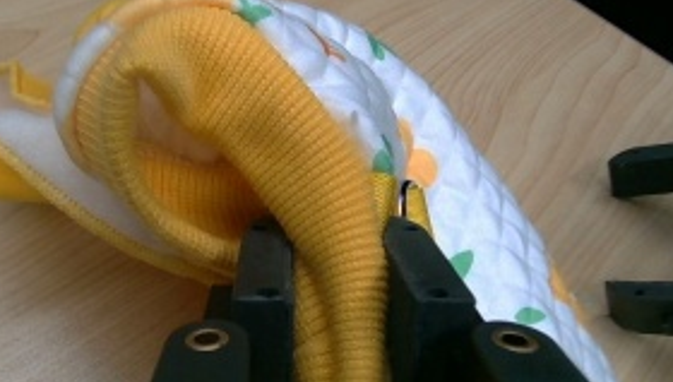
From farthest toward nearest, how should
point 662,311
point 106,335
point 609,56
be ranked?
point 609,56, point 662,311, point 106,335

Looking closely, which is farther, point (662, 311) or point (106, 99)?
point (662, 311)

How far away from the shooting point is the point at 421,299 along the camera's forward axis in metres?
0.074

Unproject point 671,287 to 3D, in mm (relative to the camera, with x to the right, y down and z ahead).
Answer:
(117, 34, 193)

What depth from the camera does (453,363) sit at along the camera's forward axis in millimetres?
76

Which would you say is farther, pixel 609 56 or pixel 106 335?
pixel 609 56

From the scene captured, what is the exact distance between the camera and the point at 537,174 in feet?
0.840

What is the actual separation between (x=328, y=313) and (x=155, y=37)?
5.5 cm

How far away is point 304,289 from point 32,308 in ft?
0.365

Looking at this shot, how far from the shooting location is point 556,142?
0.274 metres

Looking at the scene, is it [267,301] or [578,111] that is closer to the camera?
[267,301]

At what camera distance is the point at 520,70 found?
0.303 metres

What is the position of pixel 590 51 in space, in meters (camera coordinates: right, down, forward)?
(0.149, -0.082, 0.334)

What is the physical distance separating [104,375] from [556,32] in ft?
1.033

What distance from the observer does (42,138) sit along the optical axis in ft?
0.371

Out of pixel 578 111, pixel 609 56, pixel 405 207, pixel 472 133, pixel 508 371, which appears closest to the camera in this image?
pixel 508 371

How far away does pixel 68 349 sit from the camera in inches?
5.87

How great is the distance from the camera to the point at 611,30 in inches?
14.00

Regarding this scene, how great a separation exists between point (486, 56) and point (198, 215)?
242 mm

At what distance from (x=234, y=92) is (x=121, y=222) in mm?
44

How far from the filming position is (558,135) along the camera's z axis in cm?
27.8

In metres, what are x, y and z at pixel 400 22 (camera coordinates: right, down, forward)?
(0.034, -0.092, 0.301)

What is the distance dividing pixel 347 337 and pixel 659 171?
214mm
